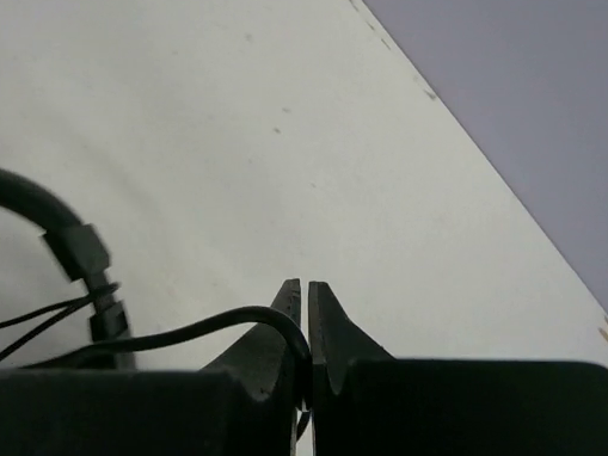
Please report the distance between the lens and pixel (393, 307). Answer in cm. Roughly is fine. Digits only.
Answer: 52
I want to know how far pixel (490, 272) is from the camera. Answer in cm. Roughly is fine. Digits only.
Answer: 58
Depth reading at pixel (320, 173)? Answer in cm. Roughly is fine. Digits only.
Answer: 51
From this vantage point, how far off is pixel (423, 39)? Answer in cm. Roughly is fine. Digits only.
Answer: 55
What distance separates pixel (243, 60) from the camera? Answer in cm. Roughly is fine. Digits only.
Answer: 50
